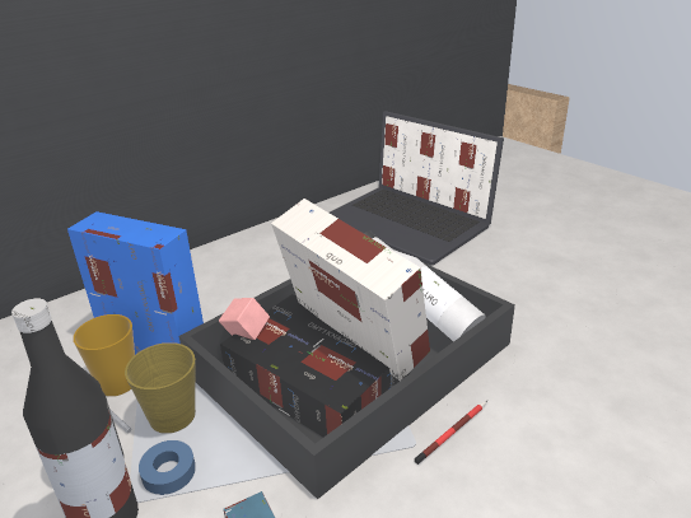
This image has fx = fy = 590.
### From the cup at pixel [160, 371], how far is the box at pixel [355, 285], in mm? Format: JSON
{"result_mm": 318}

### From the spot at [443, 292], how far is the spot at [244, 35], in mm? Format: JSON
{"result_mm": 623}

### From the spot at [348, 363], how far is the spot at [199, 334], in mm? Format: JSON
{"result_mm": 228}

